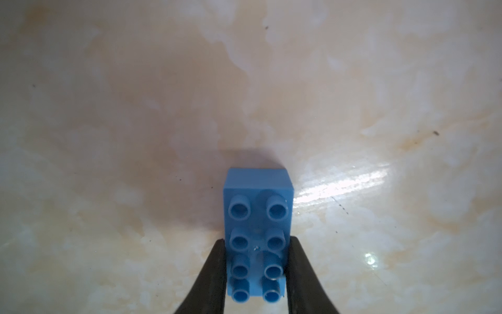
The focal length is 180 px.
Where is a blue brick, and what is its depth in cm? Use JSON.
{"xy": [258, 192], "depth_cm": 7.7}
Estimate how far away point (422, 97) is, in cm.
8.3
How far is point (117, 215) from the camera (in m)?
0.103
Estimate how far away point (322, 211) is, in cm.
10.1
